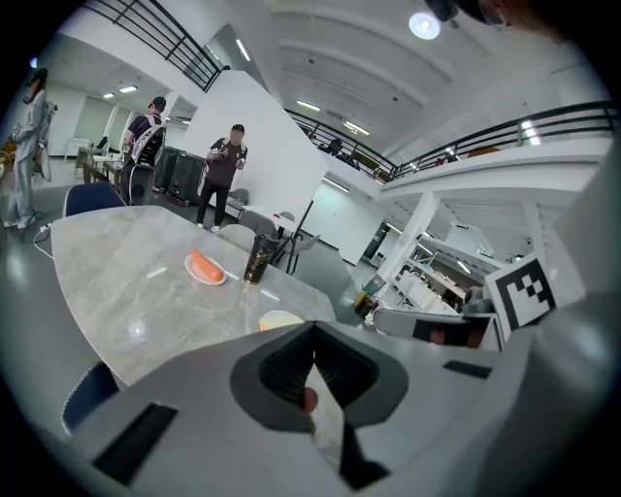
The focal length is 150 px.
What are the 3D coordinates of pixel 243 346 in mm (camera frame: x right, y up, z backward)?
(-37, -53, -68)

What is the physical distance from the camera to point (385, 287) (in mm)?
2279

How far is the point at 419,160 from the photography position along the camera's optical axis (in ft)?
9.364

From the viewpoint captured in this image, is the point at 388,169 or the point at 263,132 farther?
the point at 388,169

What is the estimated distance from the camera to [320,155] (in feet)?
8.913

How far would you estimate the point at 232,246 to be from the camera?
70.2cm

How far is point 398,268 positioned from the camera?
222.2 cm

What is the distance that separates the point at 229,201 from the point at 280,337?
3384 millimetres

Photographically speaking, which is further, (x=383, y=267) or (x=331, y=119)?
(x=331, y=119)

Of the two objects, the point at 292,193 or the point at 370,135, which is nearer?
the point at 292,193

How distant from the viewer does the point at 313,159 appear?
8.953 ft

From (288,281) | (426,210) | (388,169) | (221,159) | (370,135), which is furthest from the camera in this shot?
(370,135)

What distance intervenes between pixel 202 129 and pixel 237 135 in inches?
85.37

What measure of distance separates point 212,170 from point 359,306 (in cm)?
308.4

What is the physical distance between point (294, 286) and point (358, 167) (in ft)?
15.385

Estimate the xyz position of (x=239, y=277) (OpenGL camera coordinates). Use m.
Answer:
(-0.274, -0.107, -0.524)

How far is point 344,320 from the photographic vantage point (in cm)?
194.4

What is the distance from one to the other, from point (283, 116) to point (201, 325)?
3.691m

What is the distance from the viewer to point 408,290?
1694 mm

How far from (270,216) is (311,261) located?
1936 mm

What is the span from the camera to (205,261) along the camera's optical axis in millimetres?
429

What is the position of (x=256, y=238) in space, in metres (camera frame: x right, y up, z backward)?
(-0.184, 0.037, -0.480)

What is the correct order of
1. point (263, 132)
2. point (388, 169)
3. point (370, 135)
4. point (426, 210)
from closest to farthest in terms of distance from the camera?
point (426, 210)
point (263, 132)
point (388, 169)
point (370, 135)
